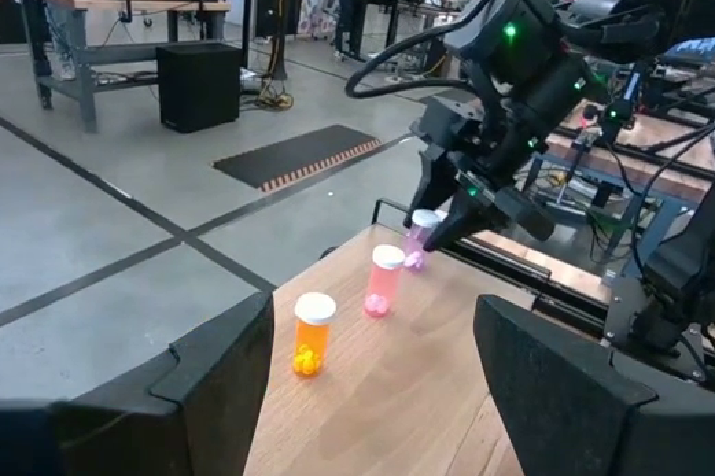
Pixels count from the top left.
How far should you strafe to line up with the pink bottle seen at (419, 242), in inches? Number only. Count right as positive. +3
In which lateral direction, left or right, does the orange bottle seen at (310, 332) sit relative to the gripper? left
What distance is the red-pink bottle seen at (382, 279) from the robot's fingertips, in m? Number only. 0.27
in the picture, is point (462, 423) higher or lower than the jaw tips lower
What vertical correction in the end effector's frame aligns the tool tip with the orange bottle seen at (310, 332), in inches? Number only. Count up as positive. -4
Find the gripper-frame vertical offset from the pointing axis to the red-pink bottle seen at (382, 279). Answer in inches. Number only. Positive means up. -4
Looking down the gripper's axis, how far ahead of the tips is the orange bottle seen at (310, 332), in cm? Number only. 17
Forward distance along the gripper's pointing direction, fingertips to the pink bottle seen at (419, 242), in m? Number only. 0.33
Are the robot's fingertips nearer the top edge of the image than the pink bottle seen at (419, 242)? no
